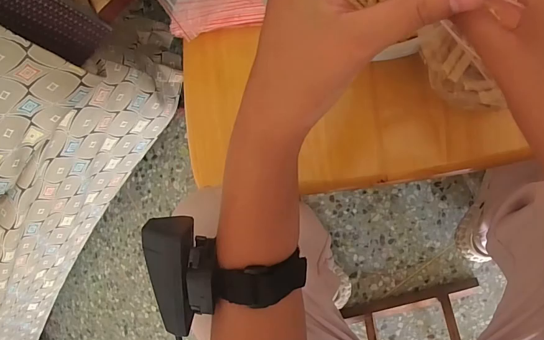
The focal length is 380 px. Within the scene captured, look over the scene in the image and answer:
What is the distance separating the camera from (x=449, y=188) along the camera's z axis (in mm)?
721

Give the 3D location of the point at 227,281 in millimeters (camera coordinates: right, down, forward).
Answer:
(-28, 63, 216)

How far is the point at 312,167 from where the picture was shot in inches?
14.31

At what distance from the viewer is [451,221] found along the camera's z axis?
0.716 metres

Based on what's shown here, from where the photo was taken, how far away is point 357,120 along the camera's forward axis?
34.9 centimetres

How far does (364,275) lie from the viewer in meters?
0.775

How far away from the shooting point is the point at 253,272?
215 millimetres

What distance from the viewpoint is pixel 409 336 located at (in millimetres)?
747

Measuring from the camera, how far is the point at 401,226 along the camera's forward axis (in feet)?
2.466

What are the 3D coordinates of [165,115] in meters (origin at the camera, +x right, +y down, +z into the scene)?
(-0.235, -0.118, 0.799)

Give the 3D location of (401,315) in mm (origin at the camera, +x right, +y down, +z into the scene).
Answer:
(271, 315, 749)

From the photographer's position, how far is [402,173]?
0.339m
